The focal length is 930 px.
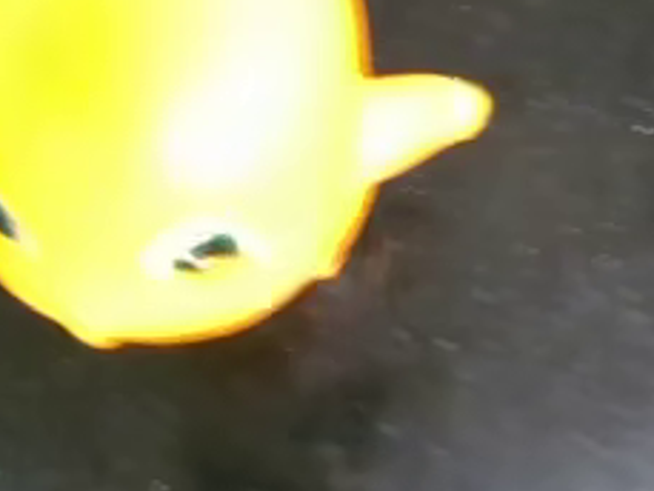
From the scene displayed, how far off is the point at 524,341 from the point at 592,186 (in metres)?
0.044

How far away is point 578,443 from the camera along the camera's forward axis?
23.0cm

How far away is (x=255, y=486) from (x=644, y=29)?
0.156 meters

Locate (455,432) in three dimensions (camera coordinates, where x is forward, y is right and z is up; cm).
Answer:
(23.0, 3.1, -4.6)

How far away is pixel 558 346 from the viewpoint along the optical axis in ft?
0.769

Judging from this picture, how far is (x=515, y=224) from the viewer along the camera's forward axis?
0.241 m

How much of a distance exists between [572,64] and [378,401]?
102mm

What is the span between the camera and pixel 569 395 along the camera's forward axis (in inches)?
9.13

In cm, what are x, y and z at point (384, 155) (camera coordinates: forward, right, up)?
(17.3, 1.0, 1.7)

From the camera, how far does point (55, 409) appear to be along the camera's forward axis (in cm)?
23.1

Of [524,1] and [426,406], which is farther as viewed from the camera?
[524,1]

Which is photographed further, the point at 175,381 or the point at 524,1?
the point at 524,1

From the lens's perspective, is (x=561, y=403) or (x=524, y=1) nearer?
(x=561, y=403)

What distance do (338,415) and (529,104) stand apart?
95mm

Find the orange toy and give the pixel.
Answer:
(172,101)

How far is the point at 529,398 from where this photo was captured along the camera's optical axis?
0.232 m

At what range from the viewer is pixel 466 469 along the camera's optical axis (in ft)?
0.749

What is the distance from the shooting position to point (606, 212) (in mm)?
241
